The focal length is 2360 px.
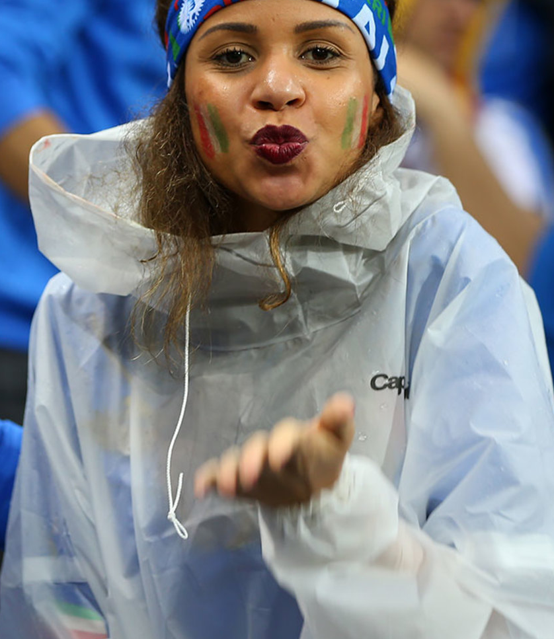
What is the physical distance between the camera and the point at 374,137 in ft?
10.1

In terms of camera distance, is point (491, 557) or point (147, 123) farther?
point (147, 123)

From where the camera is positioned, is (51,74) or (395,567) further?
(51,74)

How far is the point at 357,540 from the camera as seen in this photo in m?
2.41

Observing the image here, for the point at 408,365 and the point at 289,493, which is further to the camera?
the point at 408,365

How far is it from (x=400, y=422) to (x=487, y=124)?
4.62m

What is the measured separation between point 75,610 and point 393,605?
2.73ft

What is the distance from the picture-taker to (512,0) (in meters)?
8.62

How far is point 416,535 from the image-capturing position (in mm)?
2486

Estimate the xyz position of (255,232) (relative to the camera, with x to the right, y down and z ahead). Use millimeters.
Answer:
(-27, -108, 2931)

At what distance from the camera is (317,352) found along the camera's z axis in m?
3.00

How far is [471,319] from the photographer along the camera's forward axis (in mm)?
2786

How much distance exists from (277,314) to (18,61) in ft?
6.68

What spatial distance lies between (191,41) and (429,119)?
2.93 metres

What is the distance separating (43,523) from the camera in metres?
3.19

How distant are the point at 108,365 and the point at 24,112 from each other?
175 cm

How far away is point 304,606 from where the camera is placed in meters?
2.47

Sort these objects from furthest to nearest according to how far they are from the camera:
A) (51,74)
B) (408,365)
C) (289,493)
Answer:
(51,74), (408,365), (289,493)

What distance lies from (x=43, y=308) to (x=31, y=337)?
0.05 m

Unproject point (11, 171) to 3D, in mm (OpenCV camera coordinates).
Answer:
(-544, -304, 4835)

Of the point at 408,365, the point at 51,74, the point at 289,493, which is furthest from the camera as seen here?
the point at 51,74

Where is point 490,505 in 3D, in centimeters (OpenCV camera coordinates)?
(23, 20, 256)

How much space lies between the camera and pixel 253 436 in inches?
119
